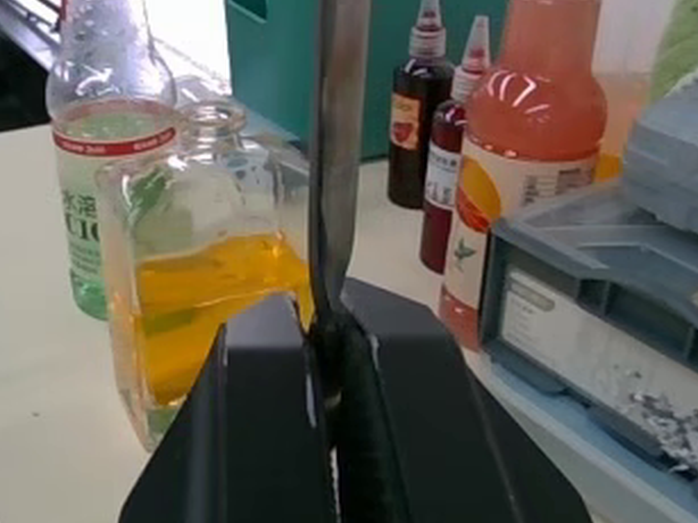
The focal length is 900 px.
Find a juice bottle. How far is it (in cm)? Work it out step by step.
Pixel: (537, 112)
Edge pixels: (464, 129), (599, 148)
Size in the image = sqrt((599 - 464)**2 + (148 - 129)**2) = 136 px
Physical size ~ 6.0 cm
Depth = focal length * physical size / size in the image = 900 * 6.0 / 136 = 39.7 cm
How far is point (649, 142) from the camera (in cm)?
35.1
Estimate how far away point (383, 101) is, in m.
0.621
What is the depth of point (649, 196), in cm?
35.7
